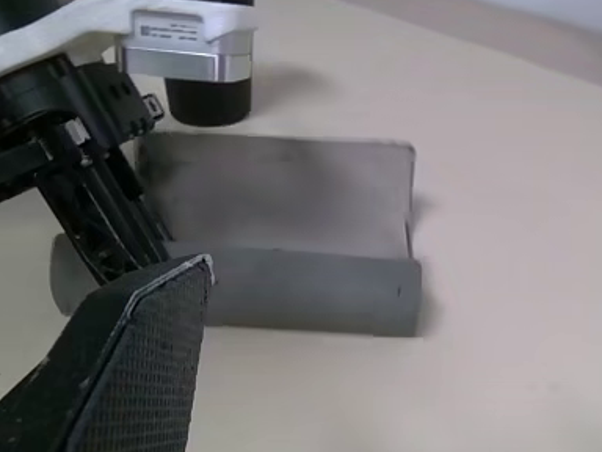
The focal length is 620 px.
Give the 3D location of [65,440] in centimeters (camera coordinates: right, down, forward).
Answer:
(-2.2, 2.0, 5.9)

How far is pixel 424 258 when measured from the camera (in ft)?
1.000

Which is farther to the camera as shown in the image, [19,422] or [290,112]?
[290,112]

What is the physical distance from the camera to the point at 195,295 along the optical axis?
0.311 ft

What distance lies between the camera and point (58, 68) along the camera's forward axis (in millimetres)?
230

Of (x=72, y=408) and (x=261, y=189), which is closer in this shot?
(x=72, y=408)

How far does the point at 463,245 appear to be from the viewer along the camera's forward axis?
315 millimetres

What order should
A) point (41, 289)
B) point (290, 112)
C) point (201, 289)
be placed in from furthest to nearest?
point (290, 112) > point (41, 289) > point (201, 289)

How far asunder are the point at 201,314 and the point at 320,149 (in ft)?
0.733

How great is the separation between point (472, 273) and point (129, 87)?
174 mm

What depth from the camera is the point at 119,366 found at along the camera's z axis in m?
0.069

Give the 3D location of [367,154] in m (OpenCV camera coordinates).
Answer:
(0.034, -0.036, 0.310)

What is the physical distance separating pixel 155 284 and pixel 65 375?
0.066ft

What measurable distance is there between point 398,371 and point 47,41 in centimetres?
17.2

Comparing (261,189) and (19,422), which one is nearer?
(19,422)

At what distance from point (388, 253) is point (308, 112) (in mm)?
208

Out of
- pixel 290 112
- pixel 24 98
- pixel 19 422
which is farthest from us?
pixel 290 112

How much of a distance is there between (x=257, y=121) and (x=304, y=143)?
0.159 meters

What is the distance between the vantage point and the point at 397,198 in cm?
31.4

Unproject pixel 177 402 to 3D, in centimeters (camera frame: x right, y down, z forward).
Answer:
(-1.6, 2.4, 8.6)

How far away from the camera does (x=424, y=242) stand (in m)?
0.317

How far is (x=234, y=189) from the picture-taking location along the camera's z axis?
0.321 meters

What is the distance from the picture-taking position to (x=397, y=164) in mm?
309
